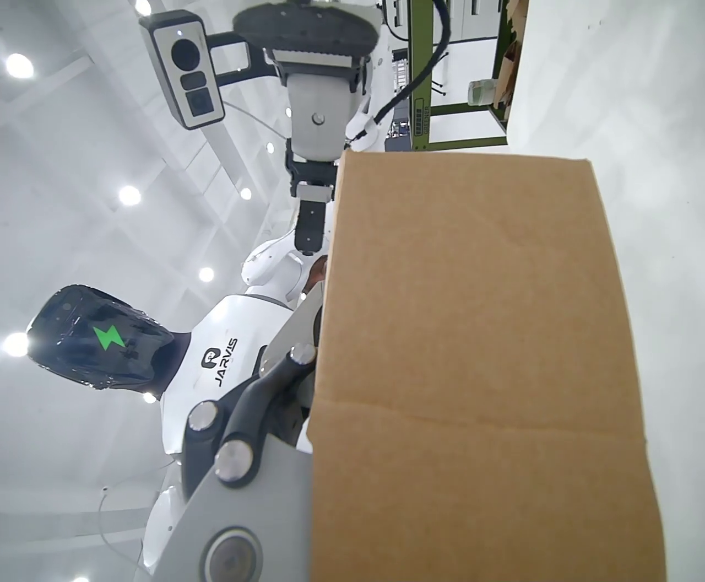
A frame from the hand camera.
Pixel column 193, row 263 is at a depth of 411.7 cm.
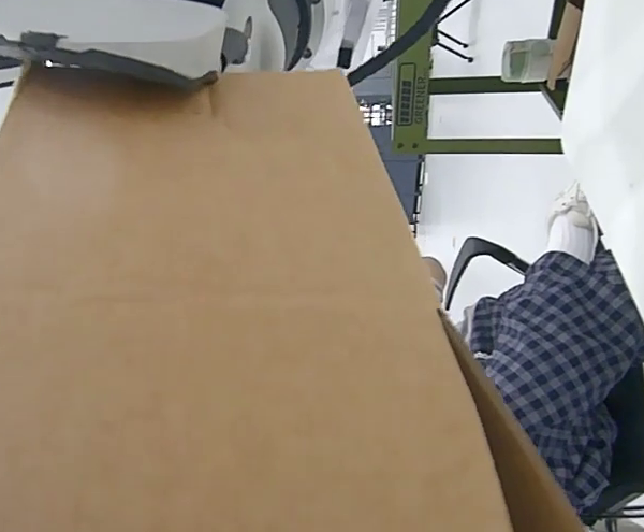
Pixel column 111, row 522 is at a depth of 6.0 cm.
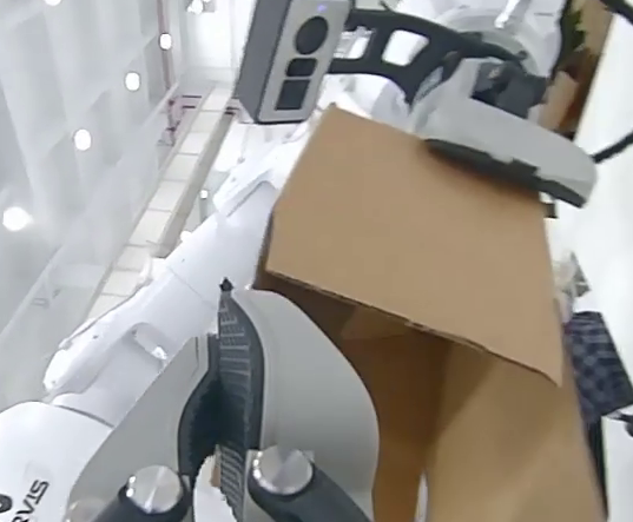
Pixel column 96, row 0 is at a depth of 593.8 cm.
